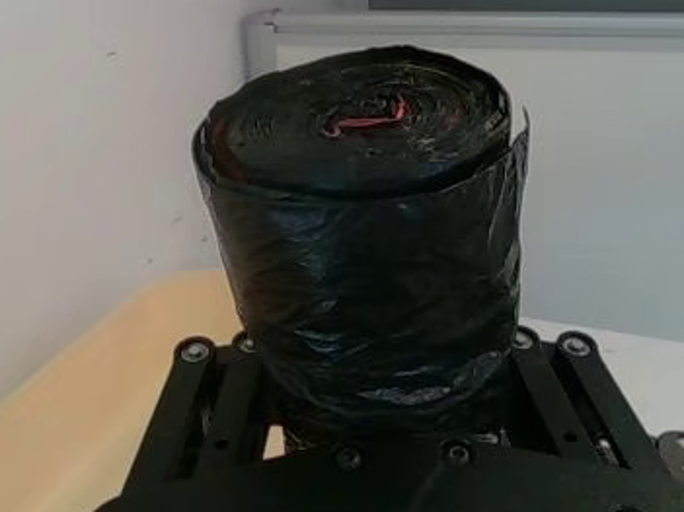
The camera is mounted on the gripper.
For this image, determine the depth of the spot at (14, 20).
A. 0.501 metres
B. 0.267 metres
A
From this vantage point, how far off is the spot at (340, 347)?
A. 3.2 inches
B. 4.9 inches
B
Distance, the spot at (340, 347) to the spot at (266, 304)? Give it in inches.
0.5 inches
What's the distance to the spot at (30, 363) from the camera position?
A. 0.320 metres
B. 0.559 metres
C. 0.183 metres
B
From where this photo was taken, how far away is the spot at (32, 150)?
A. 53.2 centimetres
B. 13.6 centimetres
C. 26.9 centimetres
A
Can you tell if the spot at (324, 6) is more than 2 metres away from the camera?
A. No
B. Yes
A
